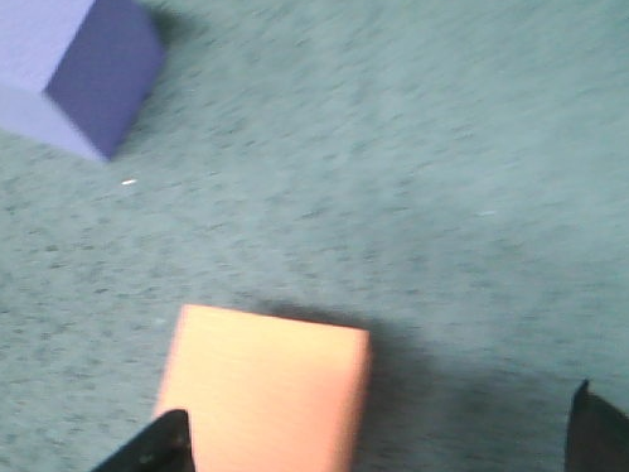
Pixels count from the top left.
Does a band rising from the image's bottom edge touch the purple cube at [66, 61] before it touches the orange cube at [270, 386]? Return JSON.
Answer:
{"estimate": "no"}
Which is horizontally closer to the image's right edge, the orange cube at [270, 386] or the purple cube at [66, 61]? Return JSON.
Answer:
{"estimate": "the orange cube"}
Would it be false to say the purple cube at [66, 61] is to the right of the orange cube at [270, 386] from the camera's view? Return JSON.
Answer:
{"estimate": "yes"}
